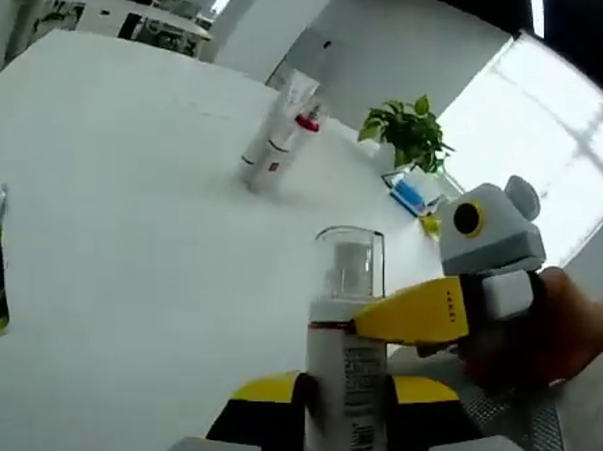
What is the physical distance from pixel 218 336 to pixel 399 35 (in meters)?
3.444

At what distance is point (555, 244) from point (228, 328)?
2699mm

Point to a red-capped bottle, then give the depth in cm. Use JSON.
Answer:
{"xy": [288, 145], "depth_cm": 40.3}

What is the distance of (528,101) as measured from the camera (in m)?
1.823

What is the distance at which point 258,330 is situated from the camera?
0.249 m

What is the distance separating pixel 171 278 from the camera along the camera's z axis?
23.5 centimetres

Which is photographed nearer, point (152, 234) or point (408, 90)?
point (152, 234)

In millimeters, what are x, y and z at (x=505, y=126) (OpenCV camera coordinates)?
(1830, -957, 2005)

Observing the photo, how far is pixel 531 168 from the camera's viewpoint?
6.144ft

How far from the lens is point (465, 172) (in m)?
2.296

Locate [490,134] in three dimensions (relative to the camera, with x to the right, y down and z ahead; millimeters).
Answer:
(1710, -879, 2107)

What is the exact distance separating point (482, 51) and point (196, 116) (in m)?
2.929

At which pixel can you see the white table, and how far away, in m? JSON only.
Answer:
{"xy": [141, 239], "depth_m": 0.244}

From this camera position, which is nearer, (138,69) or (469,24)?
(138,69)

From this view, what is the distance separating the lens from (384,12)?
264.4cm

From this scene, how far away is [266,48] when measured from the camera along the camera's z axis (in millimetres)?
2653

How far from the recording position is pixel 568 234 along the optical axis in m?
1.642

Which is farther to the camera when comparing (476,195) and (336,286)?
(476,195)

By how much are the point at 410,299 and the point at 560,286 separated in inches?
4.90

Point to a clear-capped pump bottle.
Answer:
[343,375]
